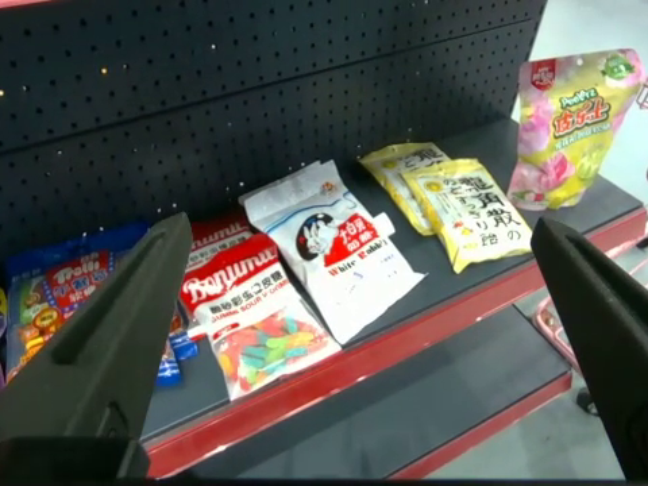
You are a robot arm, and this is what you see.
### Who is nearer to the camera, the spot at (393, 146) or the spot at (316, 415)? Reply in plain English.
Should be the spot at (393, 146).

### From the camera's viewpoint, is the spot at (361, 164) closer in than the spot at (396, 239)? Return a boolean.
False

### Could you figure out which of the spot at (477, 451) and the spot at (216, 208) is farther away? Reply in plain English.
the spot at (477, 451)

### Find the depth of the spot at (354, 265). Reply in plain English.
I'd say 52.4 cm.

